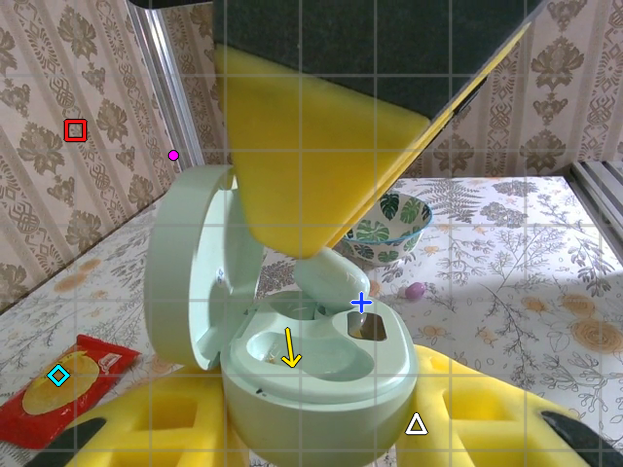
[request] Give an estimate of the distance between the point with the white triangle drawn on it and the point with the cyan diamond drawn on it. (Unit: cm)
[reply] 38.9cm
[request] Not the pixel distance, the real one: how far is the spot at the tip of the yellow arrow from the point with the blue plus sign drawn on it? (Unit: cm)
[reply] 3.0cm
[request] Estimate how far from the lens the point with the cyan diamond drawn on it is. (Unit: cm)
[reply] 34.4cm
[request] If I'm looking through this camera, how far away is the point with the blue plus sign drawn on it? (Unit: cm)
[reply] 9.6cm
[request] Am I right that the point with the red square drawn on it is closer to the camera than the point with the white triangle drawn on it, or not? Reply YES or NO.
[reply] NO
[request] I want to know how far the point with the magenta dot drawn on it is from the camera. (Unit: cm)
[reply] 79.8cm
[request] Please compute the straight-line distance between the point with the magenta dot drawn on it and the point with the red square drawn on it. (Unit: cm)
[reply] 22.9cm
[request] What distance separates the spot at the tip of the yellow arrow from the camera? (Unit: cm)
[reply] 7.2cm
